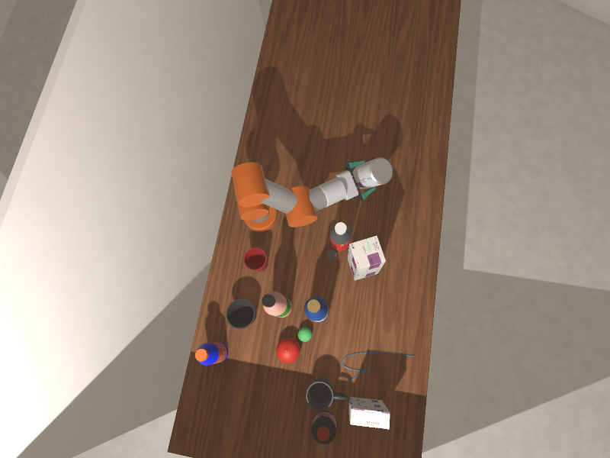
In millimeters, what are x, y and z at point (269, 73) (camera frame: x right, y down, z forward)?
(-122, -536, 1347)

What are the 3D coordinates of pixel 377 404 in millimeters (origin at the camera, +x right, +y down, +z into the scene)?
(181, 439, 979)

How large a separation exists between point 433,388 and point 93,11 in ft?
5.963

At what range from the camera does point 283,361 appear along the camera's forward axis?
1.051 m

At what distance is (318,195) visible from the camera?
40.62 inches

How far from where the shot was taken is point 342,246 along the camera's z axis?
1092 millimetres

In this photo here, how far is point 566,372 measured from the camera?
173.1 centimetres

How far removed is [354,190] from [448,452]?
1321mm

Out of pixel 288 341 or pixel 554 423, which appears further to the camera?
pixel 554 423

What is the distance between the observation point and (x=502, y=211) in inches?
76.42

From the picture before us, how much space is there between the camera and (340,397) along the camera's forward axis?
98.8 centimetres

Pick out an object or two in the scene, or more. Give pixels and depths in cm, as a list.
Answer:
- box (368, 413): 88.9 cm
- cup (255, 259): 117.4 cm
- ball (304, 334): 107.1 cm

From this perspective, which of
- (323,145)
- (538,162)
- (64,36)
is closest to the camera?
(64,36)

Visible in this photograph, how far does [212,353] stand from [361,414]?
39.6 centimetres

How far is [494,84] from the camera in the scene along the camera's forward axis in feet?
6.981

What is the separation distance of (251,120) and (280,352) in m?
0.750

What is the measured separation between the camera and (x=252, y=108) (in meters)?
1.317
